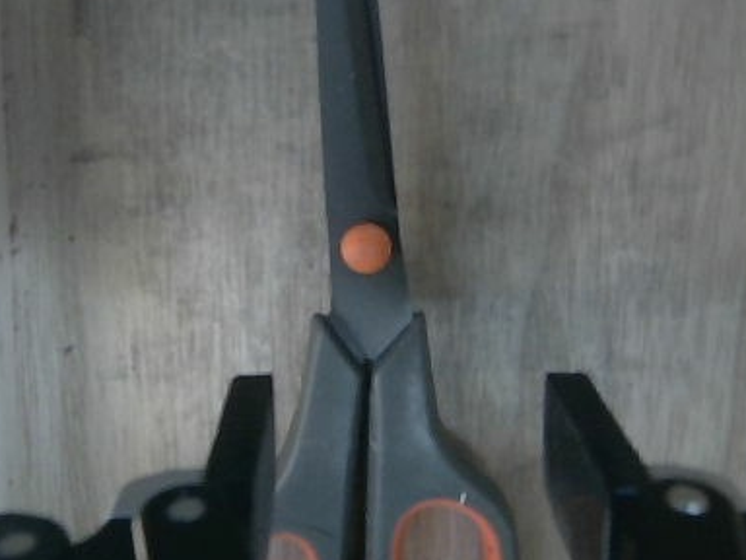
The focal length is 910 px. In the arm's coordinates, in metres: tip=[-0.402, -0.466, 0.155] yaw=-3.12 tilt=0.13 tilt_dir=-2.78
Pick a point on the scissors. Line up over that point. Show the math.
Scissors: at (373, 459)
Where the gripper would land: (394, 370)
Offset right in the picture ≈ -0.004 m
Offset up in the picture ≈ -0.019 m
Picture right, in the arm's axes = (cos(yaw), sin(yaw)) = (cos(-3.12), sin(-3.12)) = (-1.000, -0.022)
Picture up, in the arm's axes = (-sin(yaw), cos(yaw)) = (0.022, -1.000)
Move = offset right · picture right + offset up · picture up = -0.004 · (-1.000, -0.022) + (-0.019) · (0.022, -1.000) = (0.004, 0.019) m
Target = tip + move = (-0.402, -0.466) + (0.004, 0.019) = (-0.398, -0.447) m
Distance to move = √(0.004² + 0.019²) = 0.019 m
Already lined up (within 0.02 m)? 0.019 < 0.02, so yes
